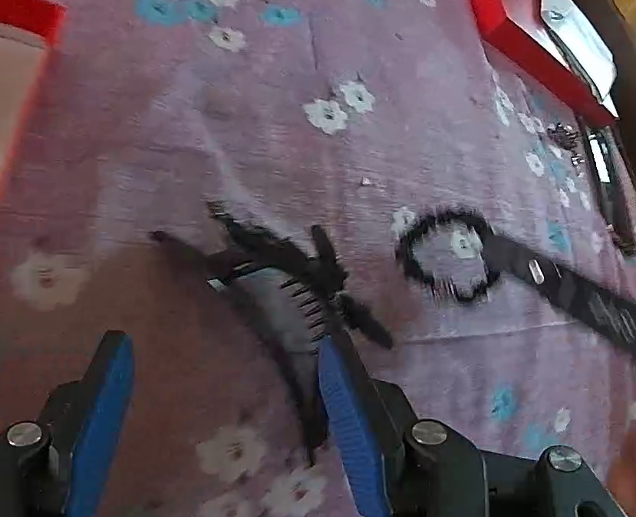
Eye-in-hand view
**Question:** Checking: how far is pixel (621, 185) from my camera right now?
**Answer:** 483mm

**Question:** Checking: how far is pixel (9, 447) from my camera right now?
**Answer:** 64mm

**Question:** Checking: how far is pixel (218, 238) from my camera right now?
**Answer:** 195mm

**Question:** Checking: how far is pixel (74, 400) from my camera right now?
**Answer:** 82mm

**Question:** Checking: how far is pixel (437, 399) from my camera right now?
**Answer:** 235mm

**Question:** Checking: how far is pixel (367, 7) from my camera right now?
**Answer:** 316mm

